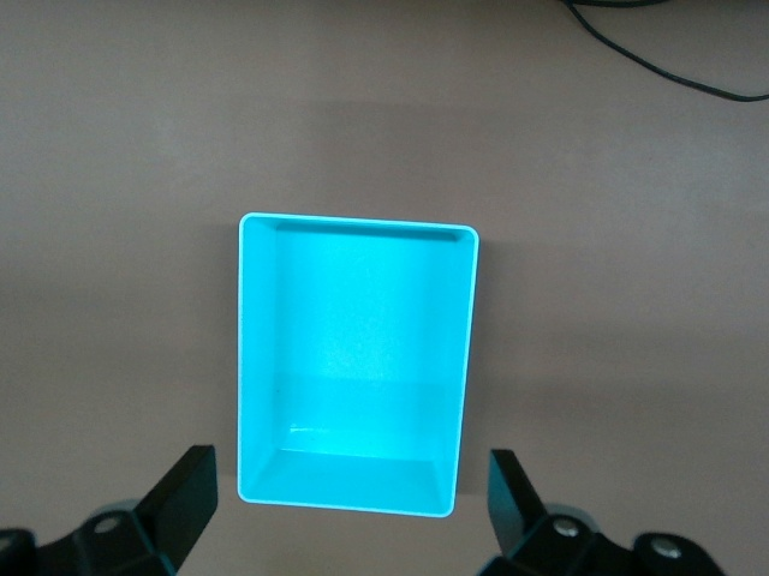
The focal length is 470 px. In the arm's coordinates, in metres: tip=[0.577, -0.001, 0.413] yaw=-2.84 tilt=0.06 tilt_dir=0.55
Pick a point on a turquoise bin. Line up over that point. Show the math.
Turquoise bin: at (356, 306)
Going straight down, the gripper lands at: (393, 295)
Error right in the image: about -0.046 m
Error up in the image: about -0.013 m
Image right, in the arm's axes = (cos(yaw), sin(yaw)) = (cos(-2.84), sin(-2.84)) = (-0.955, -0.297)
Image up, in the arm's axes = (-sin(yaw), cos(yaw)) = (0.297, -0.955)
Move = error right * image right + error up * image up = -0.046 * (-0.955, -0.297) + (-0.013) * (0.297, -0.955) = (0.040, 0.026) m
New position = tip + move = (0.577, -0.001) + (0.040, 0.026) = (0.617, 0.025) m
Distance to move = sqrt(0.040^2 + 0.026^2) = 0.048 m
Already lined up (within 0.02 m)? 0.048 >= 0.02, so no
